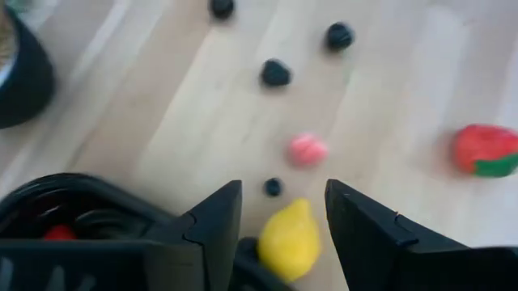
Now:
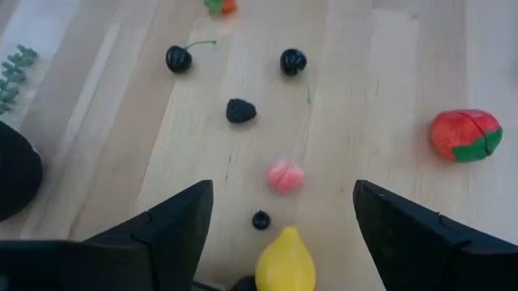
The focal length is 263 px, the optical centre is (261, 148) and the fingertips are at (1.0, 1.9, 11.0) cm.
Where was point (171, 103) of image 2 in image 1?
[203, 49]
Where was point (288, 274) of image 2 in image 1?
[293, 244]
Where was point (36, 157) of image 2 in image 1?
[49, 68]
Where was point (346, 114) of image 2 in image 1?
[378, 103]
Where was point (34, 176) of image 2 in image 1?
[47, 87]
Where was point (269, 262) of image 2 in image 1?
[277, 229]
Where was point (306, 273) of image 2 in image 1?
[310, 246]
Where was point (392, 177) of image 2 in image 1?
[406, 175]
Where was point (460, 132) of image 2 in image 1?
[485, 148]
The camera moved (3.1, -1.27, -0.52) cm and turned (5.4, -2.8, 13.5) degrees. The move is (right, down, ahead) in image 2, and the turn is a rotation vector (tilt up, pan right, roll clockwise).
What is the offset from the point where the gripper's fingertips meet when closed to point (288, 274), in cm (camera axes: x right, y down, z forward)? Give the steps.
Same point in image 1: (293, 244)
Lens distortion: small
Without the rotation = (293, 244) rotated by (-5.4, 2.8, -13.5) degrees = (333, 262)
Parallax in x = 333 - 288 = 45 px
Pixels from centre = 333 - 261 = 72 px
Depth = (focal length * move right - pixels from centre * move ahead) / parallax = (263 * 3.1 - 72 * (-0.52)) / 45 = (815.3 - (-37.44)) / 45 = 852.74 / 45 = 18.9 cm
Right of the camera: about 1.9 cm
Down from the camera: about 9.2 cm
Offset = (right, down, depth) - fingertips = (1.9, 9.2, 18.9) - (1.0, 1.9, 11.0) = (0.9, 7.3, 7.9) cm
Between the fingers? no
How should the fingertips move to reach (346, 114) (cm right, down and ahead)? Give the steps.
Same point in image 1: (378, 103)
Lens distortion: small
Without the rotation = (378, 103) rotated by (-5.4, 2.8, -13.5) degrees = (380, 100)
Parallax in x = 380 - 346 = 34 px
Pixels from centre = 380 - 261 = 119 px
Depth = (focal length * move right - pixels from centre * move ahead) / parallax = (263 * 3.1 - 119 * (-0.52)) / 34 = (815.3 - (-61.88)) / 34 = 877.18 / 34 = 25.8 cm
Right of the camera = (x - centre x) * depth / focal length = (346 - 261) * 25.8 / 263 = 8.3 cm
Down from the camera = (y - centre y) * depth / focal length = (114 - 148) * 25.8 / 263 = -3.3 cm
Offset = (right, down, depth) - fingertips = (8.3, -3.3, 25.8) - (1.0, 1.9, 11.0) = (7.3, -5.2, 14.8) cm
Between the fingers? no
